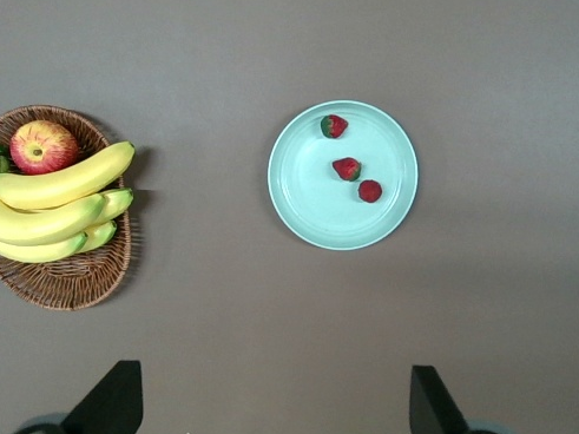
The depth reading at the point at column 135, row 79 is twenty-five inches.
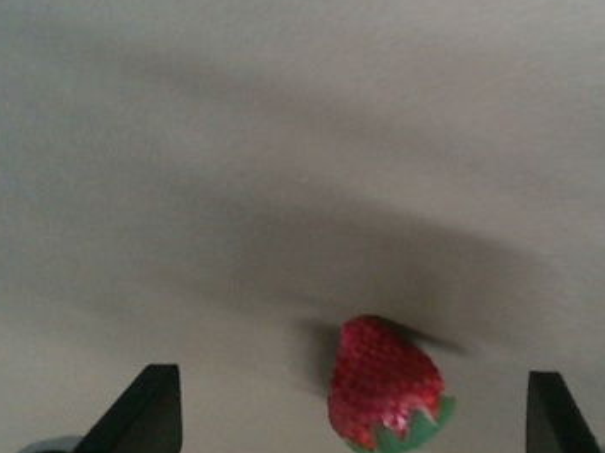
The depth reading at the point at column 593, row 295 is seven inches.
